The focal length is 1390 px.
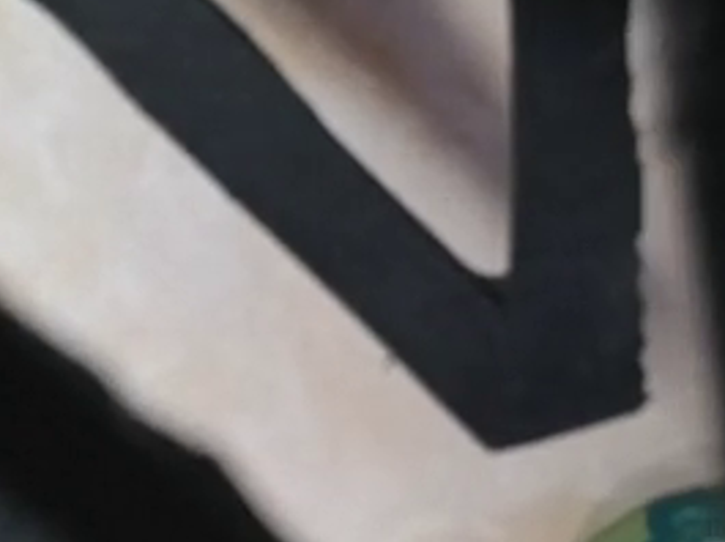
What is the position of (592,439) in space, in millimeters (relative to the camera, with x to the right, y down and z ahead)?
(29, 21, 175)

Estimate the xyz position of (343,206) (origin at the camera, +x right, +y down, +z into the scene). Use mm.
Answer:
(-2, -6, 126)

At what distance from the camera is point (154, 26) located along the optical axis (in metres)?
0.125

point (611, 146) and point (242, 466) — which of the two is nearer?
point (611, 146)

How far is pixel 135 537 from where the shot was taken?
0.101 feet

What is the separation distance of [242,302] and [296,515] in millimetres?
28

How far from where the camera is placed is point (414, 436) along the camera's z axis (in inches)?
6.89

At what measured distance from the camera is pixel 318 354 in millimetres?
174

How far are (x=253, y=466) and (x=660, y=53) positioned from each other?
73mm

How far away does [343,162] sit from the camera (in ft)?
0.412

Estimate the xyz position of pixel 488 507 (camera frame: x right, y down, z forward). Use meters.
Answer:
(0.016, 0.030, 0.176)

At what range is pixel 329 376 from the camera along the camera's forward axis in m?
0.174

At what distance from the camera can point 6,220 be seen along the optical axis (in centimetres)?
17.3

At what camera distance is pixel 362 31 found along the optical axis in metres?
0.171

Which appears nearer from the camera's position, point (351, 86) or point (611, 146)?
point (611, 146)

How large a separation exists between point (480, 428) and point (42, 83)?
0.077m

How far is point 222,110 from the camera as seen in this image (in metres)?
0.126

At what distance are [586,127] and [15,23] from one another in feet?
0.264

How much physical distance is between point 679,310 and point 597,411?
50mm

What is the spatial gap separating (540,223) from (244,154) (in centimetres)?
2.7

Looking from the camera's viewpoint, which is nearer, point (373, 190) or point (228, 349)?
point (373, 190)
